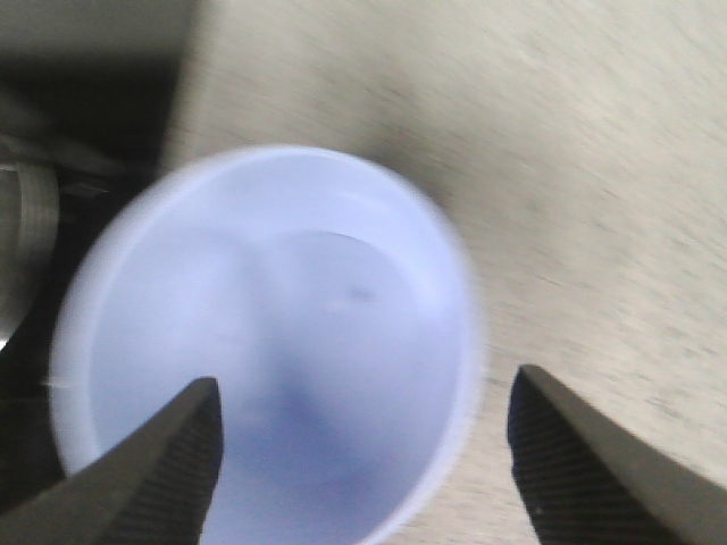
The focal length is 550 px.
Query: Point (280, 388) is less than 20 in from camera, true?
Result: Yes.
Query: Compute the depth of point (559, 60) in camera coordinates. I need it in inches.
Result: 10.6 in.
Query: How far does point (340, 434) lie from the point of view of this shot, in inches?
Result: 8.9 in.
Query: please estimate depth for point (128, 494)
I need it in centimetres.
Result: 7.2 cm.
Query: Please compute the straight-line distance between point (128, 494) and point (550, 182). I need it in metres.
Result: 0.227 m.
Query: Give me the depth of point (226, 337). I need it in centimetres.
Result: 25.6 cm.
